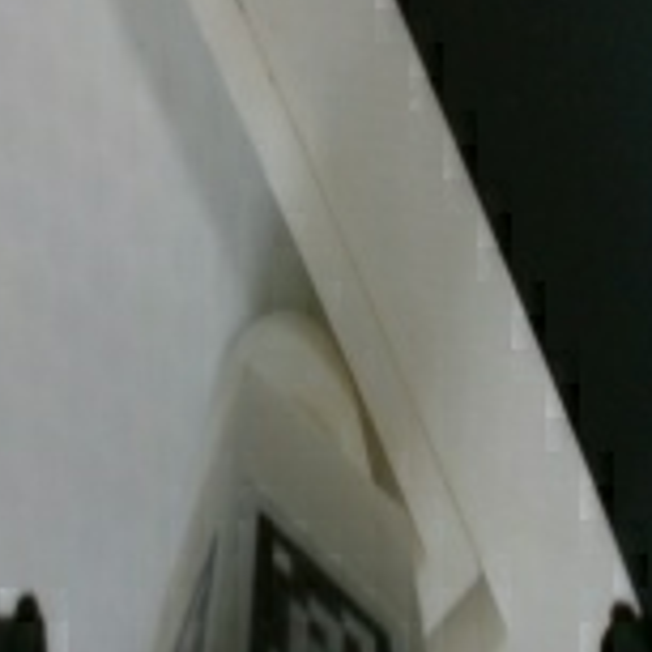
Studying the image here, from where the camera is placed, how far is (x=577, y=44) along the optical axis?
142mm

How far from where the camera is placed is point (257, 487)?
90 millimetres

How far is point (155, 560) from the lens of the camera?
15.0cm

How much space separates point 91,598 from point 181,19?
2.97 inches

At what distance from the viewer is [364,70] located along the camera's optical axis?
11.3 centimetres

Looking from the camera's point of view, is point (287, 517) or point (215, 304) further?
point (215, 304)

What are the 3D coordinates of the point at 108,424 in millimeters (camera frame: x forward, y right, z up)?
(146, -48, -12)

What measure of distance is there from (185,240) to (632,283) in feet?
0.311

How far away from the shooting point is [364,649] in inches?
3.33

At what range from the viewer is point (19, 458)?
0.146m

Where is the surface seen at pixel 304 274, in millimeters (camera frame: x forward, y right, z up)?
(143, -5, 6)

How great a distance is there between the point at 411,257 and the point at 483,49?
0.128ft

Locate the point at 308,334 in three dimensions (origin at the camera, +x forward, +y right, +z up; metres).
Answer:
(0.136, -0.003, -0.001)

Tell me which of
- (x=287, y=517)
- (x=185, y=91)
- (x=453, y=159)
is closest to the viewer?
(x=287, y=517)

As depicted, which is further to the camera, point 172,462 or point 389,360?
point 172,462

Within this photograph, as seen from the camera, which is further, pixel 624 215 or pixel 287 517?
pixel 624 215

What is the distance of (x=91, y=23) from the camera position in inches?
5.38

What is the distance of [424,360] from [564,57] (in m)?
0.052

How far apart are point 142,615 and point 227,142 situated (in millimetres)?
63

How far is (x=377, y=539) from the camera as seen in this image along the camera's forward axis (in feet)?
0.333

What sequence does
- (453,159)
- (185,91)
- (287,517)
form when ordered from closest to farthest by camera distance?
(287,517) → (453,159) → (185,91)

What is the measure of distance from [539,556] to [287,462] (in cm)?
5.2

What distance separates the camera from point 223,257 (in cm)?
14.3
